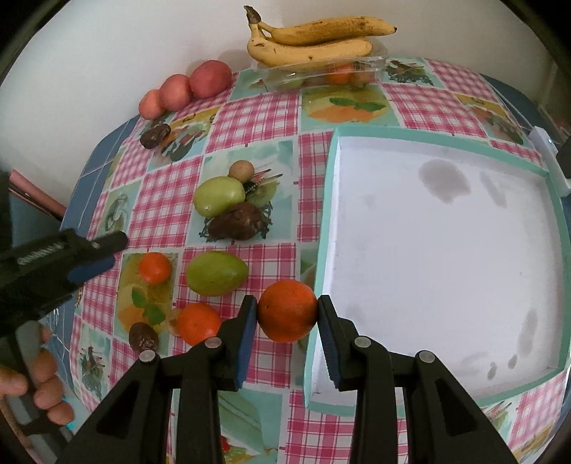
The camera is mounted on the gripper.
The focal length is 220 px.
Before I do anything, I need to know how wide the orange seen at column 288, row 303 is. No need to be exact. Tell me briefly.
About 3 cm, judging by the image.
